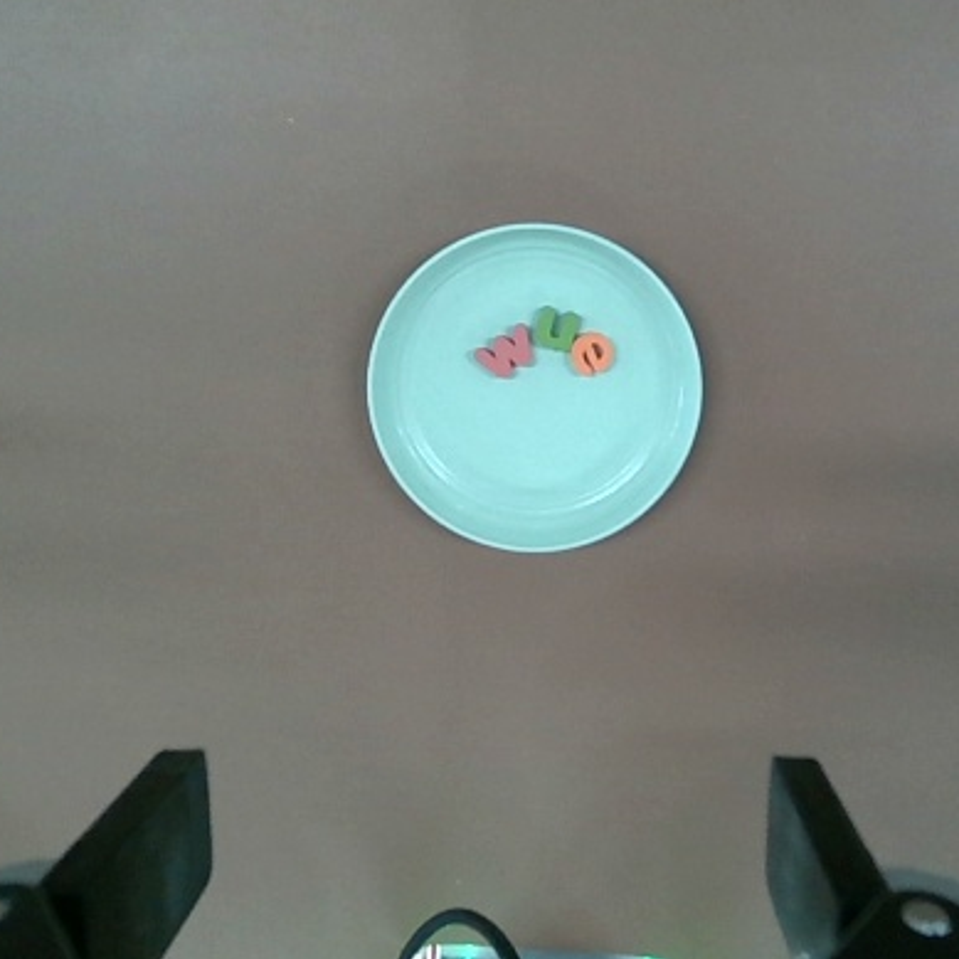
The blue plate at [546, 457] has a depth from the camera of 59.7 cm.
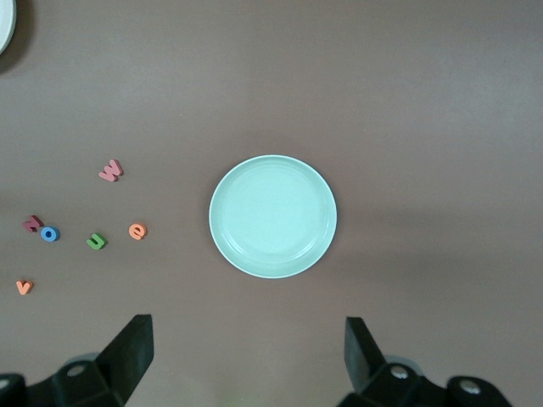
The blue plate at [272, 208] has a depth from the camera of 52.7 cm.
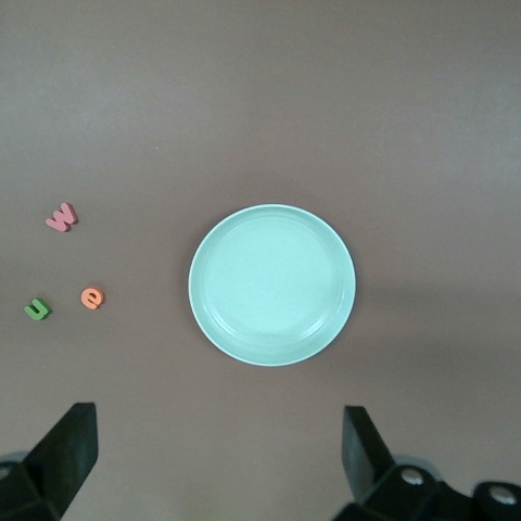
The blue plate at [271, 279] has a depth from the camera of 51.7 cm.
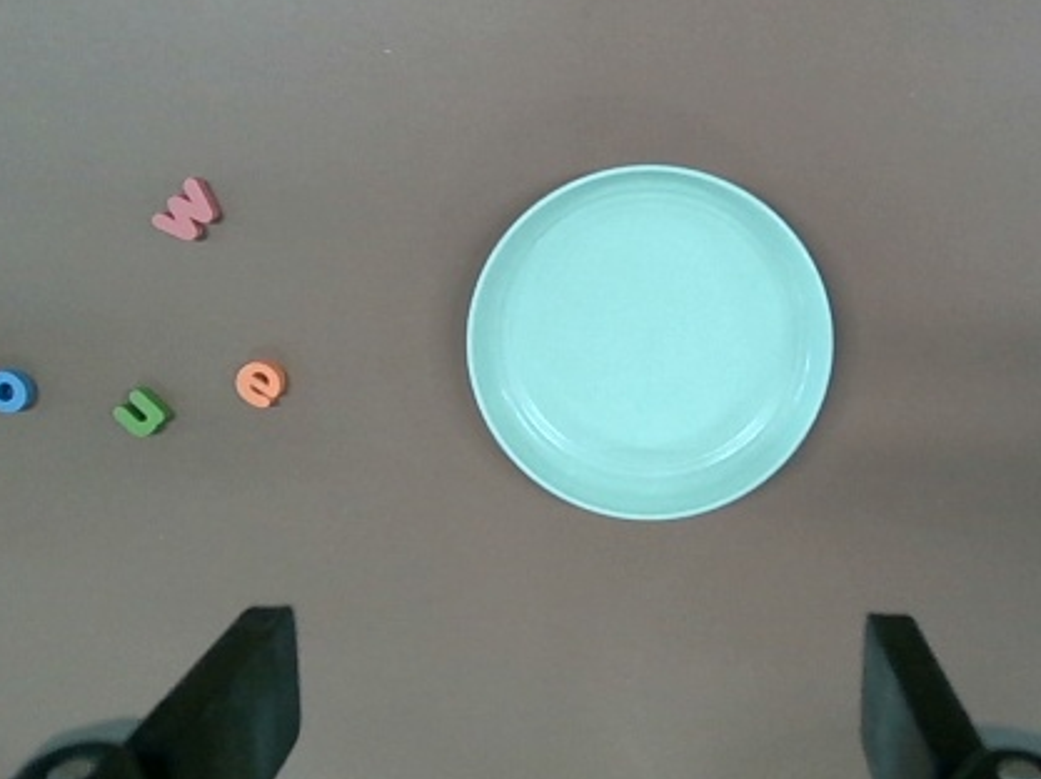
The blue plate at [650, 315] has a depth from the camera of 54.0 cm.
